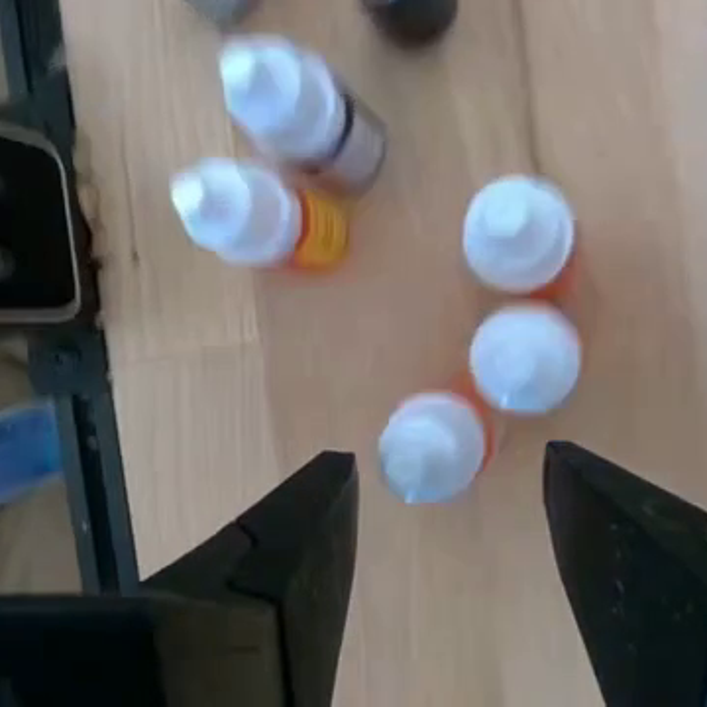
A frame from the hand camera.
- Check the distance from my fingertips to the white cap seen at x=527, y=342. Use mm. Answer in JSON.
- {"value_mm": 27}
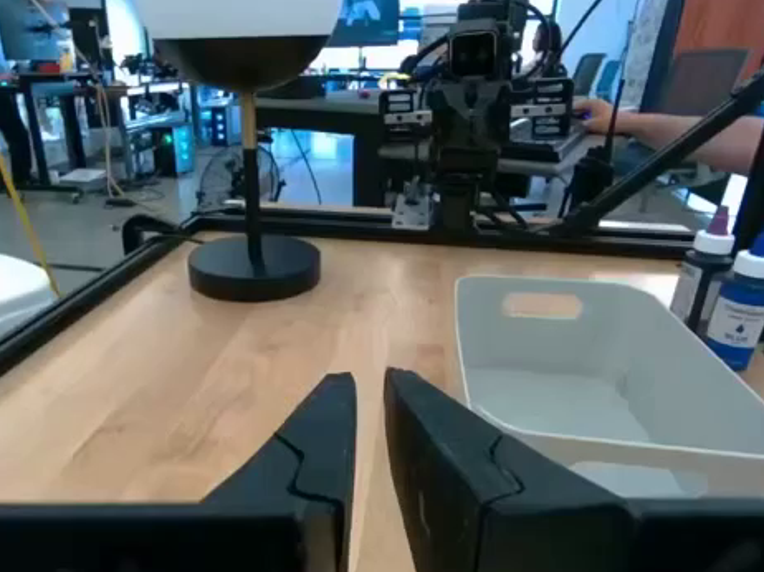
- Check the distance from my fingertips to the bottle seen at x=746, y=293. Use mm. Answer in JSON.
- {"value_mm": 439}
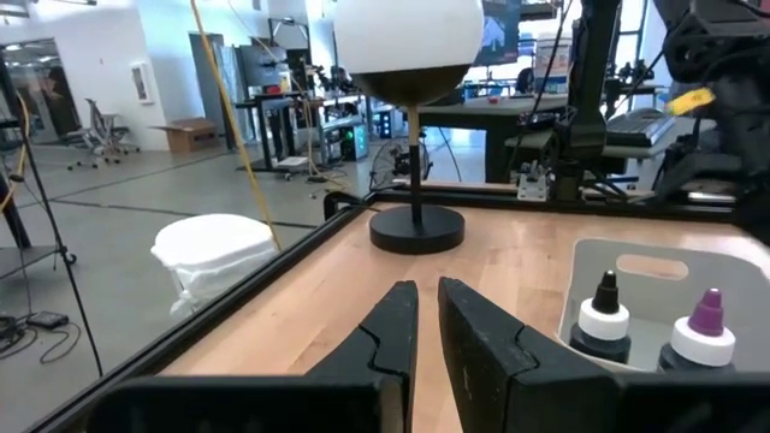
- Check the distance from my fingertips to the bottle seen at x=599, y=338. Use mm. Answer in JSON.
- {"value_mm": 178}
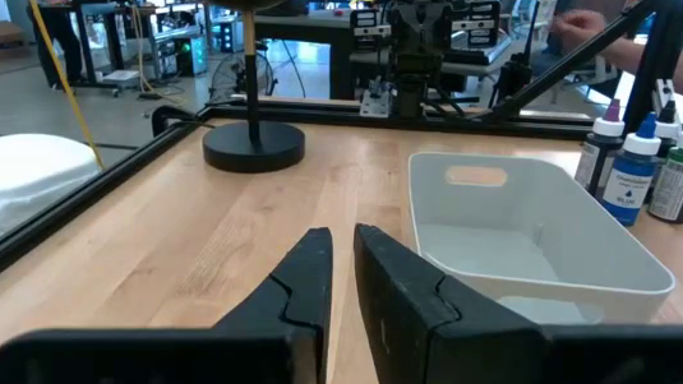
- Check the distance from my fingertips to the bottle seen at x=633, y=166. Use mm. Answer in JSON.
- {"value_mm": 439}
